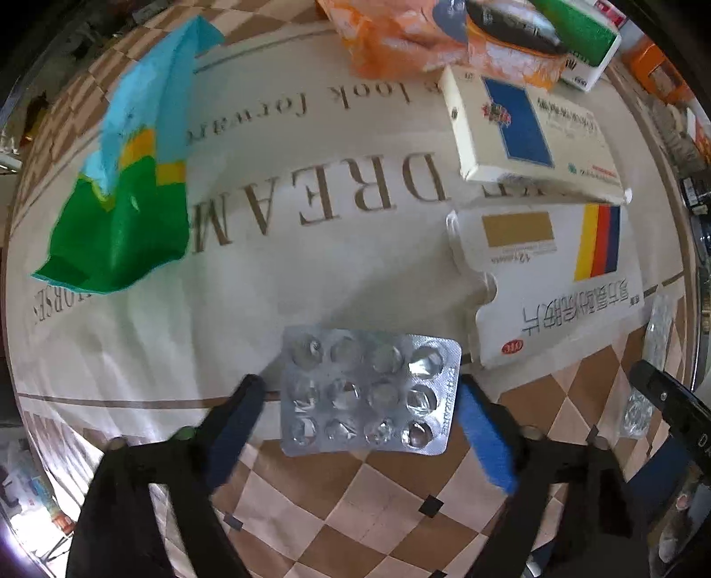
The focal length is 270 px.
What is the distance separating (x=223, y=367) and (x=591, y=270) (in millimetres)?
177

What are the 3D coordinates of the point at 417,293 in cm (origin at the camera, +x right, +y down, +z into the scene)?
(2.2, -0.4, 10.0)

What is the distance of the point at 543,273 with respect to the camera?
0.097 m

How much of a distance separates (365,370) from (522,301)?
69 mm

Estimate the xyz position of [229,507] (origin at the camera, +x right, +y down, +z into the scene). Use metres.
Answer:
(-0.065, 0.103, 0.098)

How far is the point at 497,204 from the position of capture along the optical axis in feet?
0.323

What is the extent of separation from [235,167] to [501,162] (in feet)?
0.384

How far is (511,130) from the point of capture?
94 mm

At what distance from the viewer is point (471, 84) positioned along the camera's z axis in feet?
0.305

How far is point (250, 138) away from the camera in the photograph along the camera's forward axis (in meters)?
0.102

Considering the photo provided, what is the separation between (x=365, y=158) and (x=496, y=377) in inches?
4.25

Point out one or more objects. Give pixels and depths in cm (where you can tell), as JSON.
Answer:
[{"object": "emptied blister pack", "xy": [366, 394], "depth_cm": 9.0}, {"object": "blue panel", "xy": [533, 133], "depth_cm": 9.4}, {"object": "orange wrapper", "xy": [401, 41]}, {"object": "tabletop", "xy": [356, 276], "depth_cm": 9.9}]

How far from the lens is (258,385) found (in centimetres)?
9.2

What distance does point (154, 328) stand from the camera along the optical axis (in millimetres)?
99

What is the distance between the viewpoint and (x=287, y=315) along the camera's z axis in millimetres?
101
